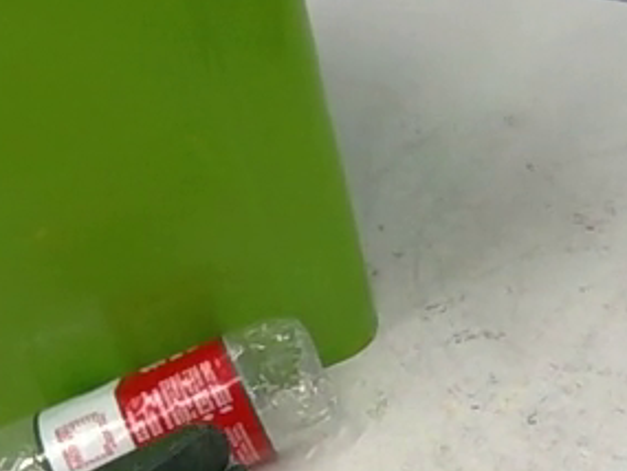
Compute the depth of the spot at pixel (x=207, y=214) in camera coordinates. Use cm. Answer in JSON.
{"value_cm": 44.6}
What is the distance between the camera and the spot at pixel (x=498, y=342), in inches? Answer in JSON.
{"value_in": 20.2}
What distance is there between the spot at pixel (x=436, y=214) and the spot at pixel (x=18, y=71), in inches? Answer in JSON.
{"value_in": 11.3}
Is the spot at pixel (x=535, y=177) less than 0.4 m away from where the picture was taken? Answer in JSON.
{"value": false}
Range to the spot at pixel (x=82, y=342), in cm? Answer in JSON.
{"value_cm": 47.6}
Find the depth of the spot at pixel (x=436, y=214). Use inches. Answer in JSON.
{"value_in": 23.9}
